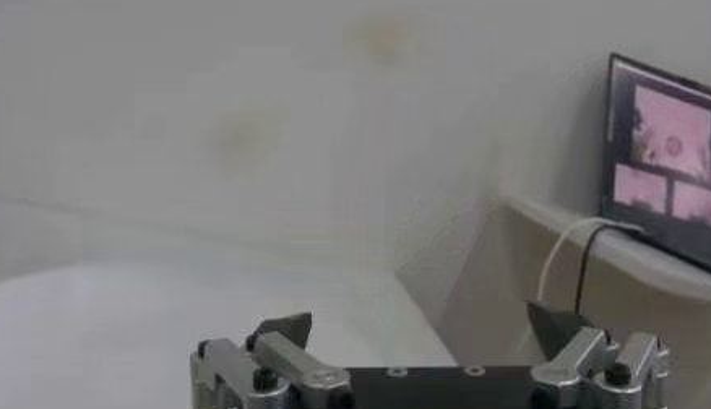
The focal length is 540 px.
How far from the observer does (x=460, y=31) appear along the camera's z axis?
29.13 inches

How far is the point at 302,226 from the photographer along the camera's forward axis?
0.769 meters

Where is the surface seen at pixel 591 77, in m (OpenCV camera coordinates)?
(0.365, -0.197, 0.794)

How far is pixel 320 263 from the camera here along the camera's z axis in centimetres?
76.4

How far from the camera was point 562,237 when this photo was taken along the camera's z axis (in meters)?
0.614

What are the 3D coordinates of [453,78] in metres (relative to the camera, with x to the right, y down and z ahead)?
(0.142, -0.180, 0.755)

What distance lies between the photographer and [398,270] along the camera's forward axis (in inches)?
31.89

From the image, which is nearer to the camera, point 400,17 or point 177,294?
point 177,294

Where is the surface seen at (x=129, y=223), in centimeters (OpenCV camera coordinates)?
(-29.1, 2.4, 71.7)

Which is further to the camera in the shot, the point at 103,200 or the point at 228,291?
the point at 103,200

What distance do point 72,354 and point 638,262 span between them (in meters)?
0.504

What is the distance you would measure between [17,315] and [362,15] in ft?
1.697

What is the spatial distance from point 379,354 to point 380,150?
0.329 metres

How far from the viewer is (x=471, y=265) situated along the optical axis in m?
0.830

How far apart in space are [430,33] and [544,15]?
0.177 metres

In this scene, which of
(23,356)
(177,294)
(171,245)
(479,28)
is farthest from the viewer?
(479,28)

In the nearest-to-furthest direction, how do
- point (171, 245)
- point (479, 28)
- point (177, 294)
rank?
1. point (177, 294)
2. point (171, 245)
3. point (479, 28)

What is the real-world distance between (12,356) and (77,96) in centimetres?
39.6

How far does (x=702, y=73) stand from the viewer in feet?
2.713

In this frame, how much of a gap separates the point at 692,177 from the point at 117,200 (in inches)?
32.65

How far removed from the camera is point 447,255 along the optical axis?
81.9cm

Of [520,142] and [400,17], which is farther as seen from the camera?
[520,142]

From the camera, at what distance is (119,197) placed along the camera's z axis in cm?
71.6
